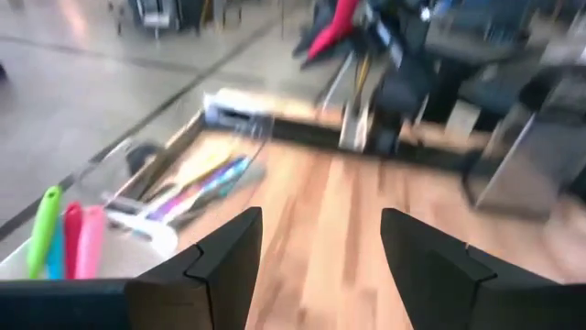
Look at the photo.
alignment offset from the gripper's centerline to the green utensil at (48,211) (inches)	left by 10.0 / down by 3.3
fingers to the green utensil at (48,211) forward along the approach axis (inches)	6.2
